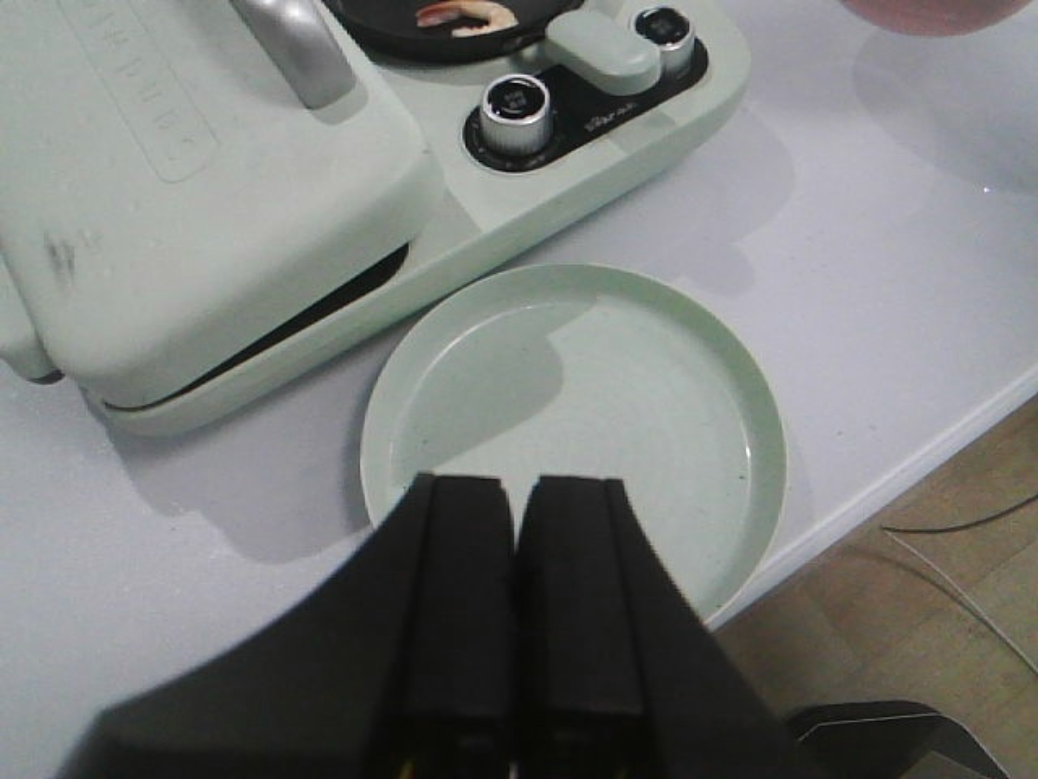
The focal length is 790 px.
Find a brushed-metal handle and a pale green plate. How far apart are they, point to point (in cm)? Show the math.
Brushed-metal handle: pixel (289, 28), depth ≈ 28.6 cm
Pale green plate: pixel (553, 369), depth ≈ 37.8 cm
Difference across the image ≈ 15.8 cm
Depth difference = 37.8 - 28.6 = 9.2 cm
Distance = sqrt(difference across the image^2 + depth difference^2) = sqrt(15.8^2 + 9.2^2) = 18.3 cm
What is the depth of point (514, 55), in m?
0.402
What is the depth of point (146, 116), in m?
0.318
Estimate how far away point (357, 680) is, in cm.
6.9
